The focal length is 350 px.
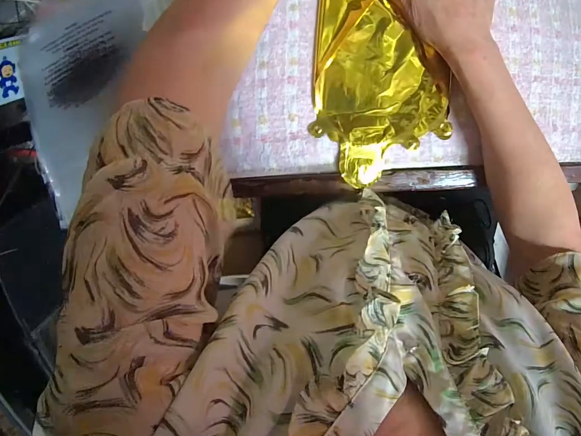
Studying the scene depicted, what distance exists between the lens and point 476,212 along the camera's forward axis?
409 millimetres

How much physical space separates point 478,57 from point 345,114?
137mm

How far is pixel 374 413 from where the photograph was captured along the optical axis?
158 mm

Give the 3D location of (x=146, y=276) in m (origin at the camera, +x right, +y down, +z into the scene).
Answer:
(-0.071, 0.029, 0.156)

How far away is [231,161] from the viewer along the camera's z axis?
34.6 cm

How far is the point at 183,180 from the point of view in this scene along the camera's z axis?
0.18 metres

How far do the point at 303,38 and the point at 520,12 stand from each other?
236mm

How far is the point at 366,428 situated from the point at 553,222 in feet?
0.77

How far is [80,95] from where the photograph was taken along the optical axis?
320 mm

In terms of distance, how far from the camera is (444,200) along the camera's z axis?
0.43m

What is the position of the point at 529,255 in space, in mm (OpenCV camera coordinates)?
(219, 40, 262)

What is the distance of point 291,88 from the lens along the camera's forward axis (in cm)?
31.9

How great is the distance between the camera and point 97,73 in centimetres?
31.1

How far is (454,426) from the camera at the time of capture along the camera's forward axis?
0.16 meters

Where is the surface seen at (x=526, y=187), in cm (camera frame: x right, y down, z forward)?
(20.4, -2.4, 24.8)

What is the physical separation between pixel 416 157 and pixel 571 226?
0.564ft
